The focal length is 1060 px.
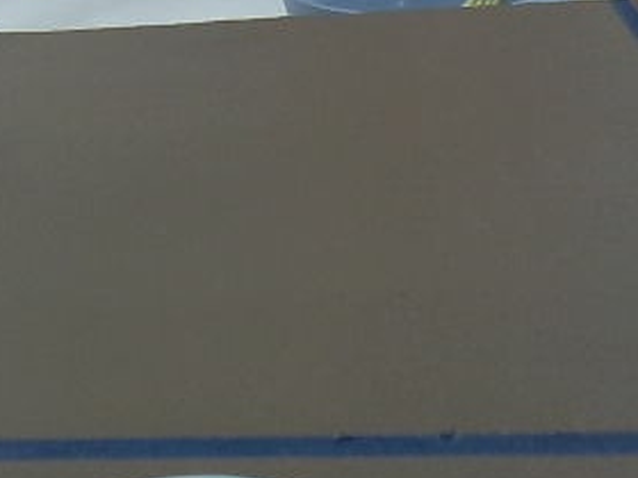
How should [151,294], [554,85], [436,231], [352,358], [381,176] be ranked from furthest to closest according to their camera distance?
[554,85] > [381,176] > [436,231] > [151,294] > [352,358]

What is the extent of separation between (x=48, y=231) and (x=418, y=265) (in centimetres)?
14.9

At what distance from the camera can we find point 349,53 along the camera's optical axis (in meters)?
0.589

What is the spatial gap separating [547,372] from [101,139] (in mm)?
259

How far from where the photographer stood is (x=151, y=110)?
1.744 feet

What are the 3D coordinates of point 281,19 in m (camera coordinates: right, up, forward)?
(-0.023, 0.130, 0.647)

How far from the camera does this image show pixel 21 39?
63.8cm

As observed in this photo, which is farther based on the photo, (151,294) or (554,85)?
(554,85)

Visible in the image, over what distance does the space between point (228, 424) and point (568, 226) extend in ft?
0.547

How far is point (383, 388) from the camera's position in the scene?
1.073 ft

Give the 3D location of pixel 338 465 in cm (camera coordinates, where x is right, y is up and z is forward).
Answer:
(0.6, -6.4, 29.5)

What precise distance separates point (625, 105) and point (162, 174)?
0.702 ft

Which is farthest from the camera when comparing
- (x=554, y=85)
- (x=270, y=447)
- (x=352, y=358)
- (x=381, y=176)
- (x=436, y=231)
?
(x=554, y=85)

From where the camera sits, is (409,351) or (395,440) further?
(409,351)

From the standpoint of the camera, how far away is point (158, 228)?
1.387 feet

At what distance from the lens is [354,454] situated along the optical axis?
0.300 meters

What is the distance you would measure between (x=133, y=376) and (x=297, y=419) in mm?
58

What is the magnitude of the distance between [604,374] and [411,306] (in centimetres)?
6.8

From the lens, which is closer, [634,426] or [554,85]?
[634,426]

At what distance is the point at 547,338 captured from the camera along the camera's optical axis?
1.142 feet

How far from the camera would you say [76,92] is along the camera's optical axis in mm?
558

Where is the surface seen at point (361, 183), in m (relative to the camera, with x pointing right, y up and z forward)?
(0.017, 0.023, 0.450)

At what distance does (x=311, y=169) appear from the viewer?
1.528 ft
